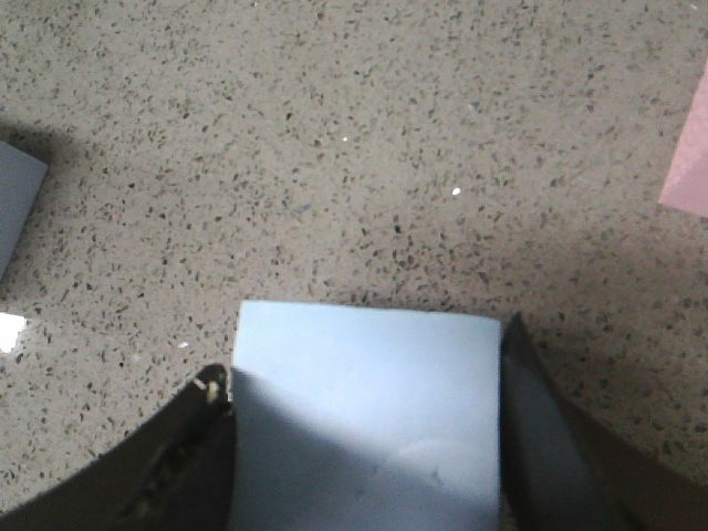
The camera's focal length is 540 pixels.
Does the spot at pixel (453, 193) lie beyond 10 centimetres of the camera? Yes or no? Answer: yes
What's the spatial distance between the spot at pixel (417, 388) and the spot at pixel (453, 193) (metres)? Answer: 0.094 metres
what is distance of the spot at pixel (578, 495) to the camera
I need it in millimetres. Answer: 74 millimetres
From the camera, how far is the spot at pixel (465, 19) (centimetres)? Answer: 19.9 centimetres
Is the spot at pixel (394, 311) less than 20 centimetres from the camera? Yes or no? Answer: yes
